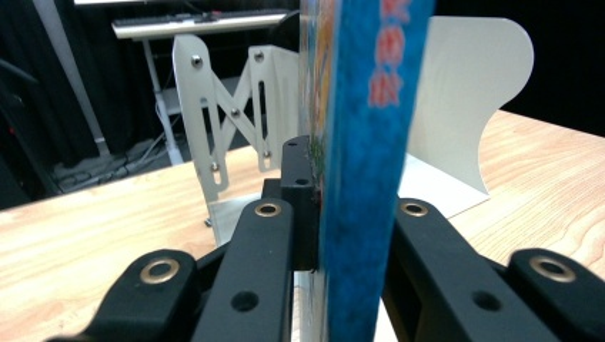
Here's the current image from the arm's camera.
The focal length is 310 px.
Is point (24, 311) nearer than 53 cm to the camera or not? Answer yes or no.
Yes.
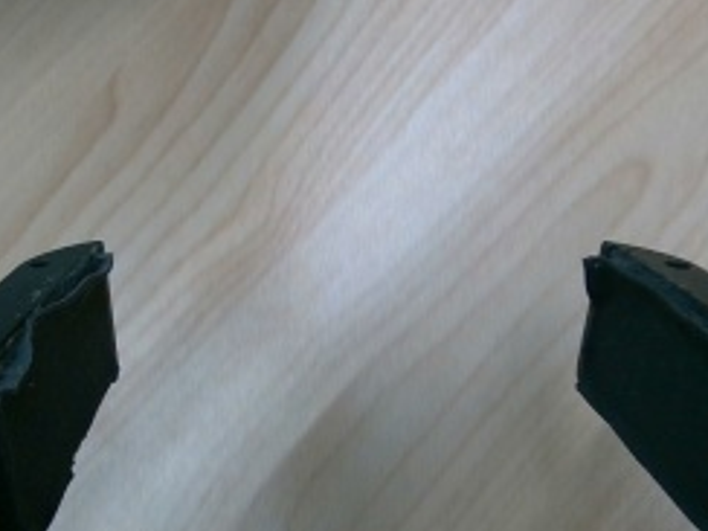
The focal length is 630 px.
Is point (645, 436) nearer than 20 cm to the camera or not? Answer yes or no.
Yes.
